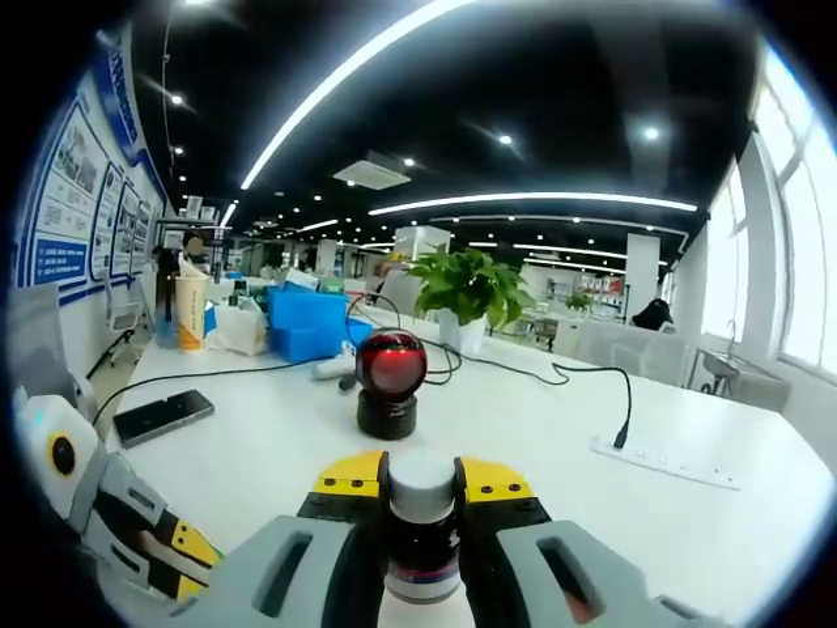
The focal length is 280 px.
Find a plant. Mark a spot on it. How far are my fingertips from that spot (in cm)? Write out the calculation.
Where the fingertips would meet: at (453, 433), depth: about 12.8 cm
Plant: at (468, 284), depth: about 73.2 cm
Forward = object depth - fingertip depth = 73.2 - 12.8 = 60.4 cm
Right of the fingertips: about 9.2 cm
Down from the fingertips: about -15.4 cm
Straight-line distance = sqrt(forward^2 + right^2 + down^2) = sqrt(60.4^2 + 9.2^2 + (-15.4)^2) = 63.0 cm
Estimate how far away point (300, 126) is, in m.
2.612
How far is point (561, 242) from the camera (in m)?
4.749
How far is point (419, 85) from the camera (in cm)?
194.3
